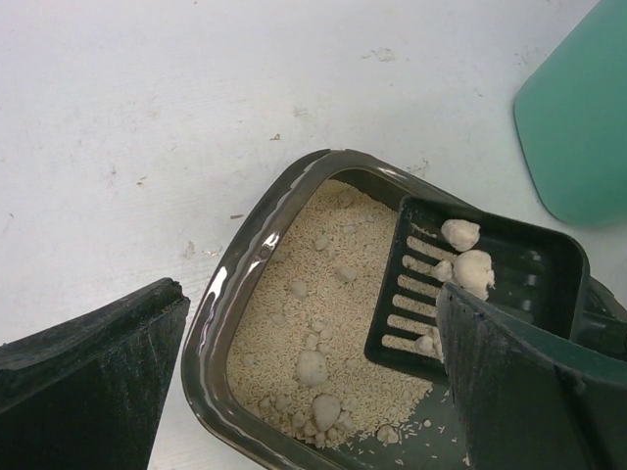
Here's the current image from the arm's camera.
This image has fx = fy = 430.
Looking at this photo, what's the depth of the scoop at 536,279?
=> Close to 0.242 metres.
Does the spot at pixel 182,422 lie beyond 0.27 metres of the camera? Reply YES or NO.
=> YES.
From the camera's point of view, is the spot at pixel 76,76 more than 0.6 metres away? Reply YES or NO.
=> NO.
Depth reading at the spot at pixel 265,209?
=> I'd estimate 0.304 metres.
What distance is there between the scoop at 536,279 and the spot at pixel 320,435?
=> Looks like 0.229 metres.
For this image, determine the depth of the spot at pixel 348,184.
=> Close to 0.411 metres.
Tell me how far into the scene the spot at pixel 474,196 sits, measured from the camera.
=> Looks like 0.448 metres.
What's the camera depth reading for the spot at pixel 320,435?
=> 0.365 metres from the camera.
